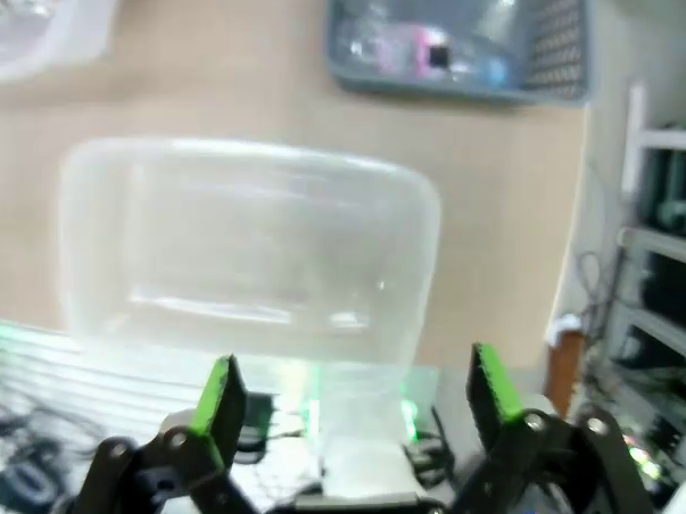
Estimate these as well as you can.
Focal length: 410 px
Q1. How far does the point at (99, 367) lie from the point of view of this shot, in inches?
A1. 23.7 in

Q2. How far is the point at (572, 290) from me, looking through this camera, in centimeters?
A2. 129.3 cm

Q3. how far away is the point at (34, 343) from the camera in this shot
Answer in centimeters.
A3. 58.2 cm

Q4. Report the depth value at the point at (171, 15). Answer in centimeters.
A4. 35.6 cm

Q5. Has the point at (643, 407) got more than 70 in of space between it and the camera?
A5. No

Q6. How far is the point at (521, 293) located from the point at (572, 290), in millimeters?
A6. 1036 mm

